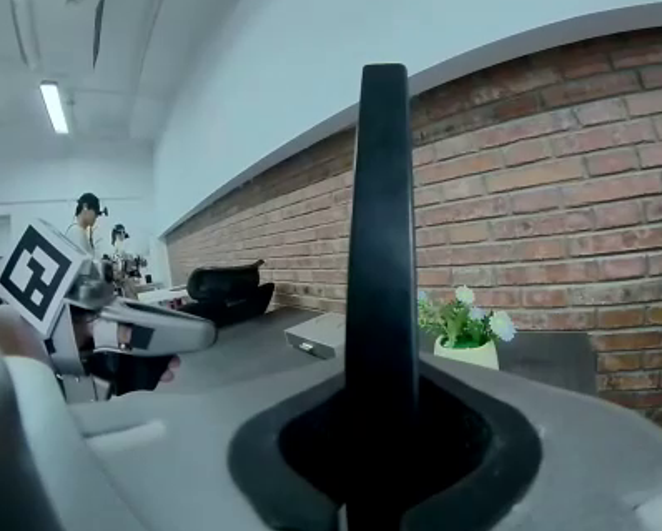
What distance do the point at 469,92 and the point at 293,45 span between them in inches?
27.79

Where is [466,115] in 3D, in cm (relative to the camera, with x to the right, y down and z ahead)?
(32.9, -37.6, 50.0)

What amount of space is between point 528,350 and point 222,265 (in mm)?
1930

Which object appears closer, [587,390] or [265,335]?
[587,390]

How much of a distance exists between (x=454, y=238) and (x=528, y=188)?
22.4 cm

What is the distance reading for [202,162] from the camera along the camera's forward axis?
5.365 ft

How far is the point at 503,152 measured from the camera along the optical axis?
1.501 feet

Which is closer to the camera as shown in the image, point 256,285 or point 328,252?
point 328,252

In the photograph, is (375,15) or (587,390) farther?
(375,15)

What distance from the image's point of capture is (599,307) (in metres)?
0.360

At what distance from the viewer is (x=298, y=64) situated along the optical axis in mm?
753

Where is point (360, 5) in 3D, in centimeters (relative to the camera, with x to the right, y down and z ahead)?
(3.9, -75.6, 51.5)

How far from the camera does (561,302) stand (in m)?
0.425

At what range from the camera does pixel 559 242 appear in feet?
1.333

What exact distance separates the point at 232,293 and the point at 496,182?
1.021 metres

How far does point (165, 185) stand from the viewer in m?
2.848

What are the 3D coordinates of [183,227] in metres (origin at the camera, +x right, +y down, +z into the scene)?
(-1.701, -0.391, 2.804)

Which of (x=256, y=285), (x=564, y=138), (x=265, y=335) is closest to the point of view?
(x=564, y=138)

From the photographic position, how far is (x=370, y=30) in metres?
0.511

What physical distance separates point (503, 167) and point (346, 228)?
0.547 m

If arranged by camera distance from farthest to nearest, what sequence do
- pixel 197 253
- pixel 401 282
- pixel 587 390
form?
pixel 197 253, pixel 587 390, pixel 401 282

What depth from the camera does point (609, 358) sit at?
1.155ft

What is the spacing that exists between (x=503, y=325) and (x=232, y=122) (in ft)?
4.776
